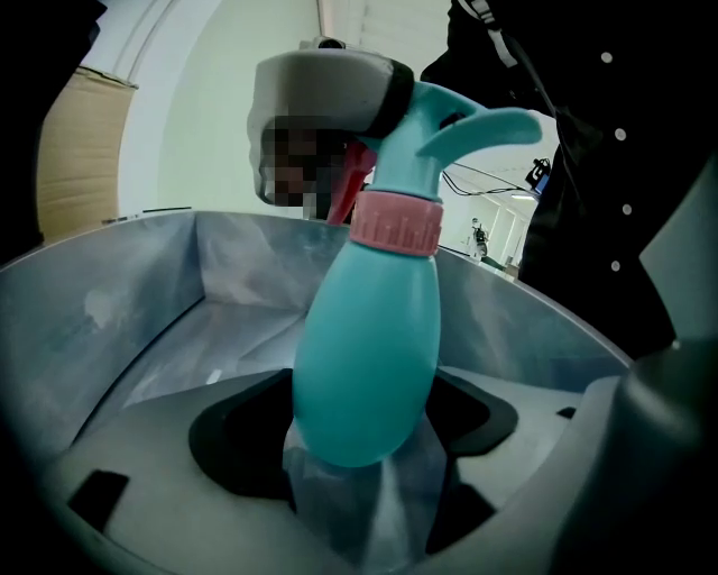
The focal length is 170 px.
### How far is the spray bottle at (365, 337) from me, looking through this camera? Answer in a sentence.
The camera is 5.4 cm from the spray bottle at (365, 337).

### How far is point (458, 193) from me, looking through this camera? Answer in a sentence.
The camera is 311.4 cm from point (458, 193).

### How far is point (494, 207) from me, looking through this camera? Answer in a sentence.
The camera is 303.3 cm from point (494, 207).

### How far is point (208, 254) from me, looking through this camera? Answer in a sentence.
The camera is 19.2 cm from point (208, 254).

